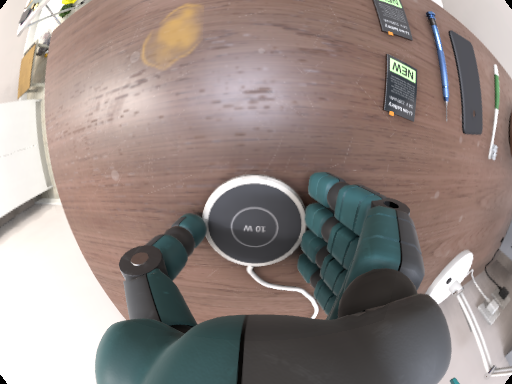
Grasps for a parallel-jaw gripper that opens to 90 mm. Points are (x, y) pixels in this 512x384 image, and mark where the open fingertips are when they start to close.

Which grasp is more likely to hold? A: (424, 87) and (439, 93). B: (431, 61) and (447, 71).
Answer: B

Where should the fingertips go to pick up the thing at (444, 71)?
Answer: [[429, 59], [448, 65]]

